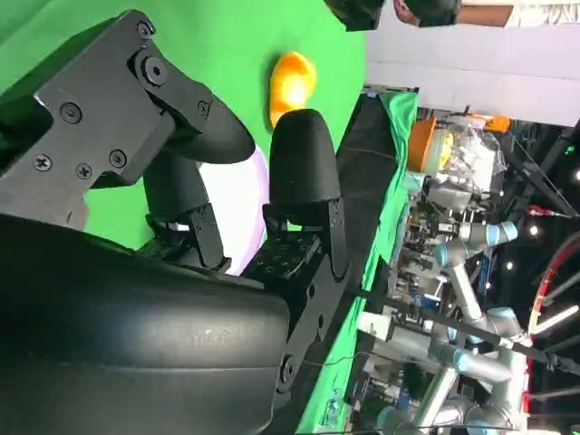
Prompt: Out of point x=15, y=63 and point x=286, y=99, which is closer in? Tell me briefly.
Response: Comparing how far point x=15, y=63 and point x=286, y=99 are from the camera, the nearer is point x=15, y=63.

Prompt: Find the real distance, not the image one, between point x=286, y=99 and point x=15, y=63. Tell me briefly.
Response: A straight line from point x=286, y=99 to point x=15, y=63 would be 11.5 inches long.

